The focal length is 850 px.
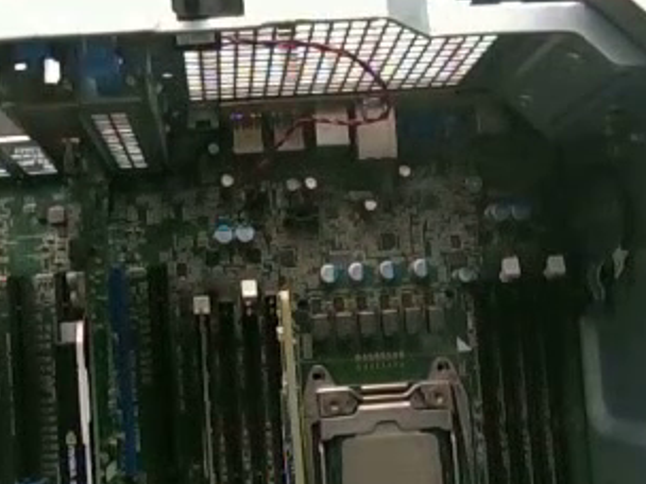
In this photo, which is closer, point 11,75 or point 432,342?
point 11,75

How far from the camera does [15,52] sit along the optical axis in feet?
0.865

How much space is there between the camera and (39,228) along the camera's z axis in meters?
0.370

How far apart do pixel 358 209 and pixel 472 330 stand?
7.5 centimetres

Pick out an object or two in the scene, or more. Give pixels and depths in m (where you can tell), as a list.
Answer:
- ram [292,474]
- processor socket [389,478]: 0.364 m

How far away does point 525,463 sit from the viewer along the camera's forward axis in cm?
37.8

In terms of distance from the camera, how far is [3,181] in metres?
0.371

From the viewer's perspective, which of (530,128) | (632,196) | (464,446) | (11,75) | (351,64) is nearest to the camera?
(11,75)

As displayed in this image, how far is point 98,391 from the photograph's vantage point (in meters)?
0.301

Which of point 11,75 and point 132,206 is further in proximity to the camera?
point 132,206

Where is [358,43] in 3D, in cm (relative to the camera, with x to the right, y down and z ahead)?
(1.1, -6.5, 28.1)

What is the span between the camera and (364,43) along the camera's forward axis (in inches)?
11.14

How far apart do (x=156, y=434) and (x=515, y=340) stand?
16.6 cm

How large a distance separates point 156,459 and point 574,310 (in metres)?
0.200

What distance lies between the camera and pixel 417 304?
0.382 m

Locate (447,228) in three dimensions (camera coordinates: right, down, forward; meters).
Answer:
(0.056, -0.006, 0.390)

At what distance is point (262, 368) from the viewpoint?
0.370m
